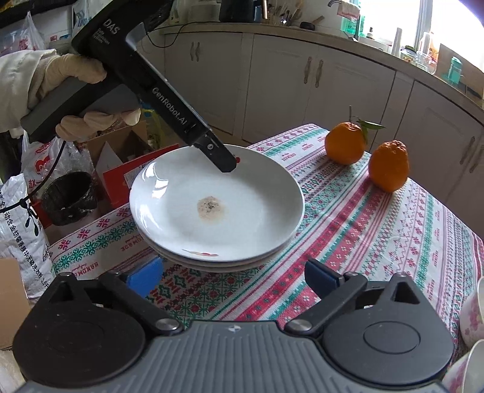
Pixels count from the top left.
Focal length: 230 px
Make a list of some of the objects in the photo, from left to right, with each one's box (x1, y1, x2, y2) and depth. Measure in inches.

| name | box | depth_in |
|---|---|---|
| black trash bin | [41, 171, 98, 226] | 30.8 |
| brown cardboard box | [83, 121, 148, 167] | 34.6 |
| red cardboard box | [85, 122, 179, 209] | 36.8 |
| white plate | [130, 145, 304, 261] | 9.9 |
| white plate | [138, 228, 293, 268] | 6.8 |
| orange fruit | [325, 122, 366, 165] | 13.9 |
| orange fruit | [368, 140, 410, 193] | 12.2 |

